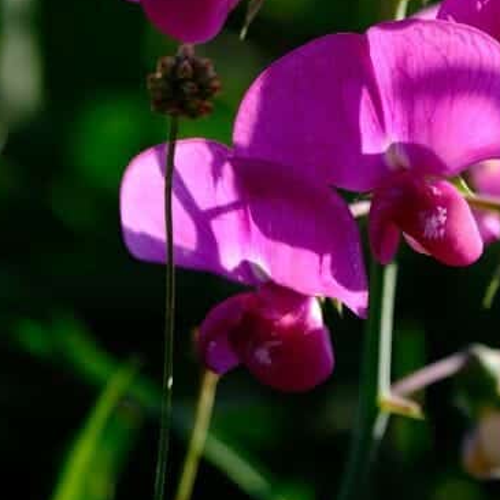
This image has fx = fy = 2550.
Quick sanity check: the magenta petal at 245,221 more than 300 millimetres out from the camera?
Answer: no
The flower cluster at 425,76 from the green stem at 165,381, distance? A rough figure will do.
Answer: ~36 millimetres
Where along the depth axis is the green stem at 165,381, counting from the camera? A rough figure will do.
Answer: ~230 millimetres
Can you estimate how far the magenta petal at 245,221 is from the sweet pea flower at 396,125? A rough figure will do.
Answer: ~17 millimetres
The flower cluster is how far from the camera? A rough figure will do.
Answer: ~236 millimetres
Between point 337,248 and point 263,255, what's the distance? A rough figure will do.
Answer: ~9 millimetres
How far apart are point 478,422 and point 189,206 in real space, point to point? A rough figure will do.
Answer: ~51 millimetres
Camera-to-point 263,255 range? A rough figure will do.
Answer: ~244 millimetres
